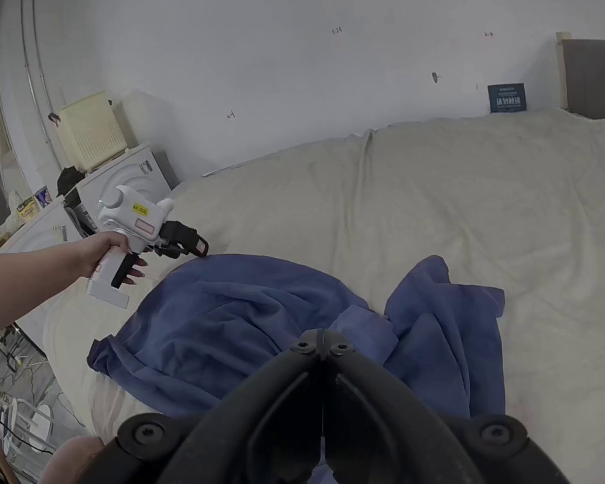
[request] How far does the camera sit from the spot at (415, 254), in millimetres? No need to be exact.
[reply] about 324 mm
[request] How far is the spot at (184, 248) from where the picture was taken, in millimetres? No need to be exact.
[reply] about 455 mm
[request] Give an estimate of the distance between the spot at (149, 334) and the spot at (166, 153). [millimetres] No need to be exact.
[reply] about 1489 mm
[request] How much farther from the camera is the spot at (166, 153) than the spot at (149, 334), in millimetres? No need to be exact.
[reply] about 1108 mm
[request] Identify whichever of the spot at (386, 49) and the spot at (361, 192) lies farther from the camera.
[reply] the spot at (386, 49)
